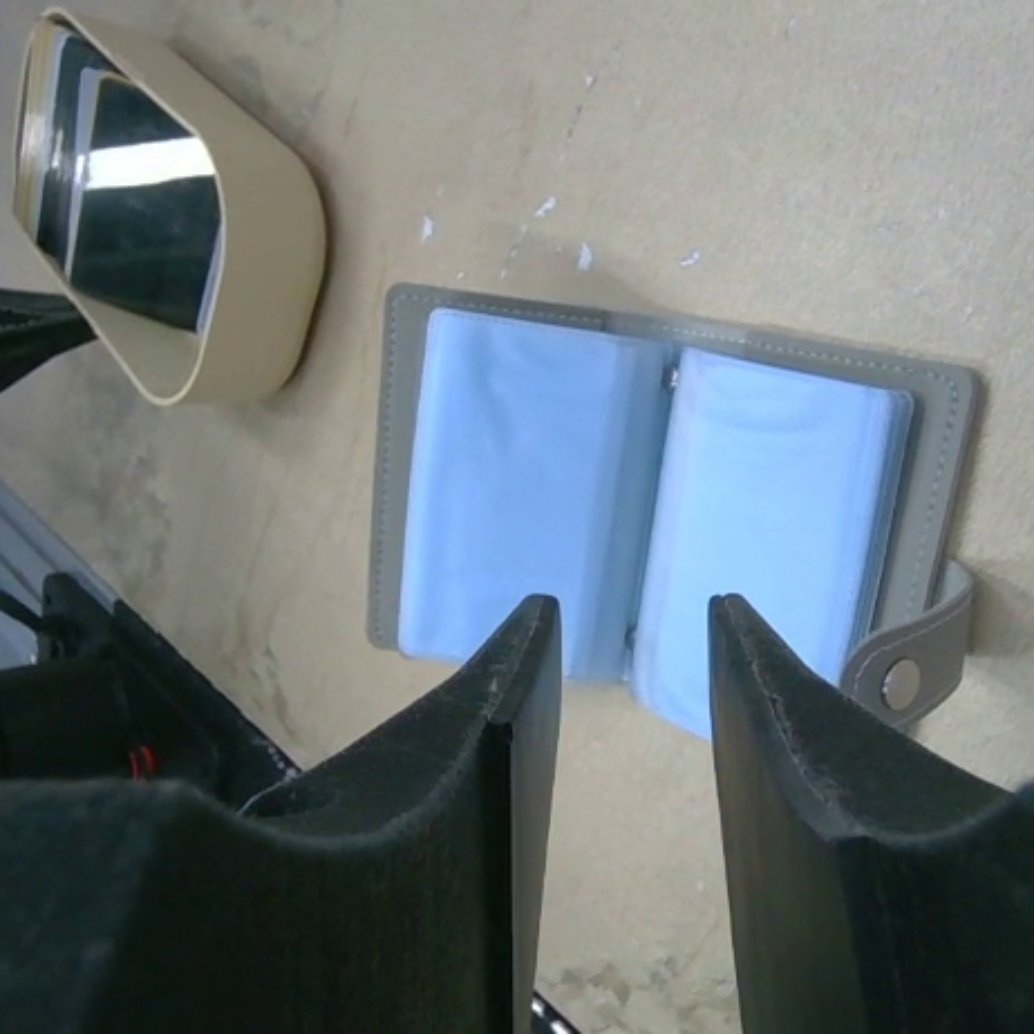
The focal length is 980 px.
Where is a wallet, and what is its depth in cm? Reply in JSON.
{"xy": [641, 464], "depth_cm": 24.8}
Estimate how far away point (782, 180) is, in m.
0.230
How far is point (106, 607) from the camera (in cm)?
50.2
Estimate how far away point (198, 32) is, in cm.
39.4
